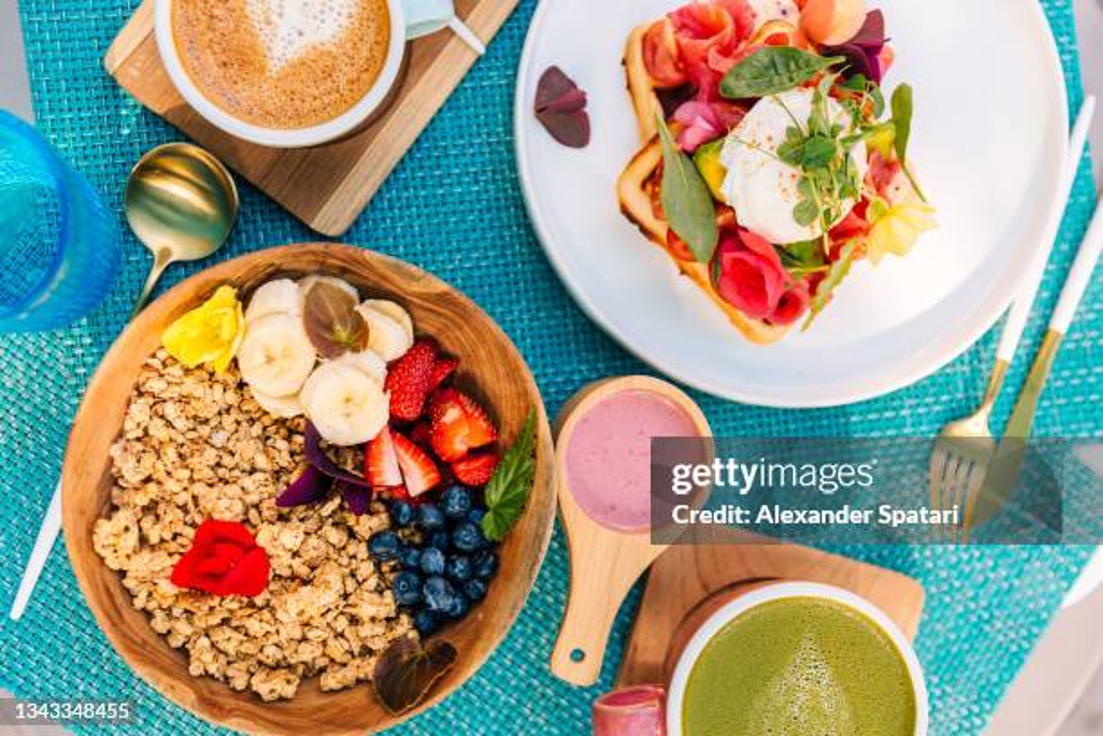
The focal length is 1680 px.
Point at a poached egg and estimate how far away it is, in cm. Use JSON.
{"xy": [770, 174], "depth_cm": 68.7}
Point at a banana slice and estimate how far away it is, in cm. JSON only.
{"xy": [345, 404], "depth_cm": 66.8}
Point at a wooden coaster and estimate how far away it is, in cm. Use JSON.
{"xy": [747, 567], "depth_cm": 73.6}
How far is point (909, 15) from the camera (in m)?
0.746
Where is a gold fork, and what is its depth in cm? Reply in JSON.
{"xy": [975, 432], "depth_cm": 76.2}
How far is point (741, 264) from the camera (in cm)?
70.8
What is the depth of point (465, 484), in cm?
68.9
